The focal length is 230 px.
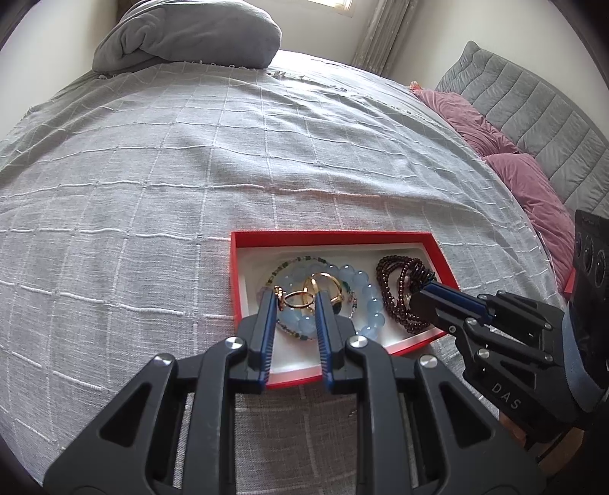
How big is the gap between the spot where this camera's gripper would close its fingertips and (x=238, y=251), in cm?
4.7

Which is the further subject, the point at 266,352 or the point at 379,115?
the point at 379,115

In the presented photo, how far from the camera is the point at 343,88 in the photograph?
2.063ft

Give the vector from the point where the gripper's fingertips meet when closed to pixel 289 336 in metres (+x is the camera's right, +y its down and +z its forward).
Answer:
(-0.003, 0.023, 0.001)

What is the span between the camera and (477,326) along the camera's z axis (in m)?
0.096

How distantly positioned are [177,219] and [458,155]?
76.8 cm

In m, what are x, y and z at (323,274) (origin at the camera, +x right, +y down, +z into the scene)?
(0.018, 0.022, 0.145)

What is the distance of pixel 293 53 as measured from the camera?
963mm

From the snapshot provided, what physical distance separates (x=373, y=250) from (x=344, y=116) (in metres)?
0.403

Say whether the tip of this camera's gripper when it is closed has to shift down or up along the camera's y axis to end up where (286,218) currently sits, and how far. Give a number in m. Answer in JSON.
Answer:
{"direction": "up", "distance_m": 0.056}

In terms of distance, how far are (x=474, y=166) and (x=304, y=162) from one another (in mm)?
620

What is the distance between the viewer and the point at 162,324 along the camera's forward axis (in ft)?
0.470

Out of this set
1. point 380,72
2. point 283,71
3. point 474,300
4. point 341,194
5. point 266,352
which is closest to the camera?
point 266,352

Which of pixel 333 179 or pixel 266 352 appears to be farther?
pixel 333 179

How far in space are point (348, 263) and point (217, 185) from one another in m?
0.160

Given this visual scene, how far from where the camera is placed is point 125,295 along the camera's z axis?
0.146 meters

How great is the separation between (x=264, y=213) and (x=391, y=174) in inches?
9.18

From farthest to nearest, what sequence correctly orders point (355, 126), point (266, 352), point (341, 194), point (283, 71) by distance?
point (283, 71) → point (355, 126) → point (341, 194) → point (266, 352)

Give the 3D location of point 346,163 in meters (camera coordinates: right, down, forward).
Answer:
(0.077, -0.112, 0.328)

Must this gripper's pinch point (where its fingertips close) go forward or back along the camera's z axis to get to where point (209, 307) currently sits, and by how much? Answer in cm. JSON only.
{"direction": "forward", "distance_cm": 3.3}

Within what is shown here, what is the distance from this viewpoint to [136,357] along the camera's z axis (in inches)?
4.82

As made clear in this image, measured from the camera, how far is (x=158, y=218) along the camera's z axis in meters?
0.196

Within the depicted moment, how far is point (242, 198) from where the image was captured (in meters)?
0.234

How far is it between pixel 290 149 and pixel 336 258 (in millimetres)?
208

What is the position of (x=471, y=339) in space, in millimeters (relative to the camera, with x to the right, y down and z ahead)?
(97, 55, 92)

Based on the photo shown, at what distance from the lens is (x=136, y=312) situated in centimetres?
14.2

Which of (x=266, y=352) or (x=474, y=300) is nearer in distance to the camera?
(x=266, y=352)
